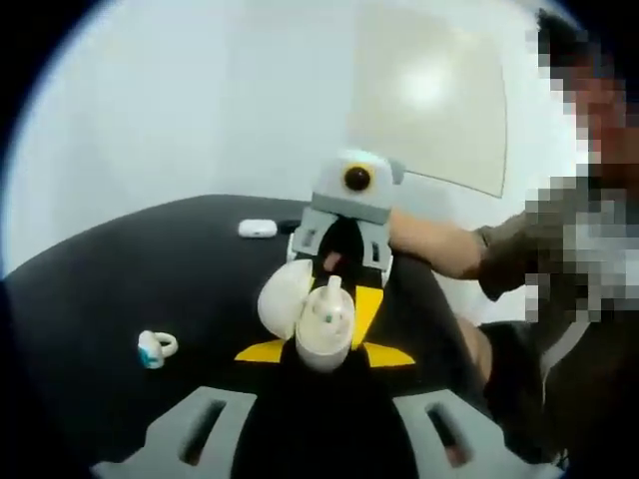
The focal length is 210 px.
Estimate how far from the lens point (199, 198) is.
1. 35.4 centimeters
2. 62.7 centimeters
2.
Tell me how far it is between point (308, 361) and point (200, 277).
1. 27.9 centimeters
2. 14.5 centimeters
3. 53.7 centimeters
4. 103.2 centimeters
2.
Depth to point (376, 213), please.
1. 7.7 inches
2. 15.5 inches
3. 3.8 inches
1.
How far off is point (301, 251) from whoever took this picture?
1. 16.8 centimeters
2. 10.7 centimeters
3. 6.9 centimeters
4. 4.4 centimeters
1.
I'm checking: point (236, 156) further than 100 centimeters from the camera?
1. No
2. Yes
1.
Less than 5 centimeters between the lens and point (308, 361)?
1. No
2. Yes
1.
